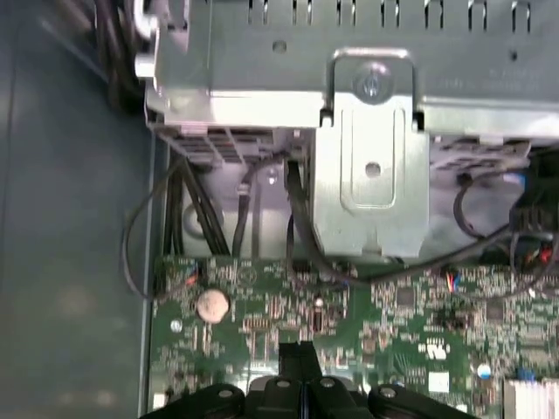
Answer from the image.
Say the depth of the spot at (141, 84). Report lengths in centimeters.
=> Roughly 15.6 centimetres.
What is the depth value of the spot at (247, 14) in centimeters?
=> That's 14.9 centimetres.
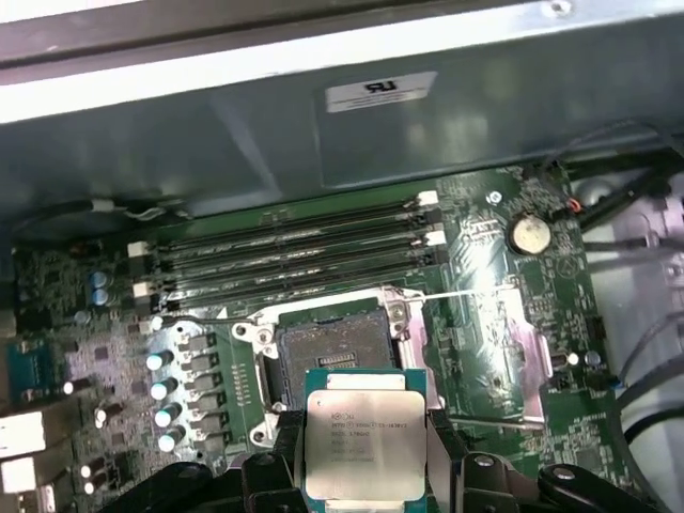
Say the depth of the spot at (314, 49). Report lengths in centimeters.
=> Roughly 8.0 centimetres.
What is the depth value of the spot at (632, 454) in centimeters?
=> That's 21.5 centimetres.
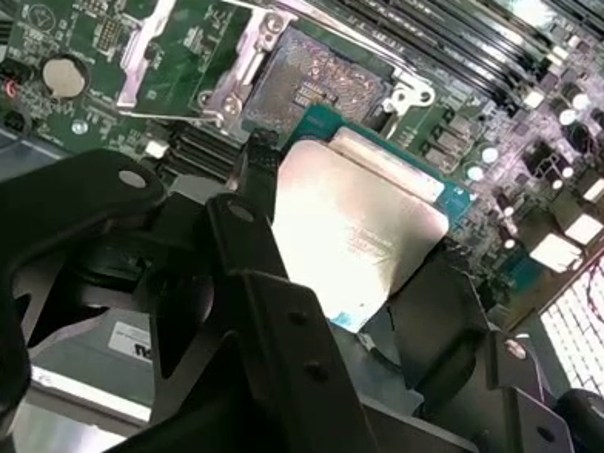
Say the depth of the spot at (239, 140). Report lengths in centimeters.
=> Roughly 32.3 centimetres.
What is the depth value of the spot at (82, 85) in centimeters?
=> That's 30.3 centimetres.
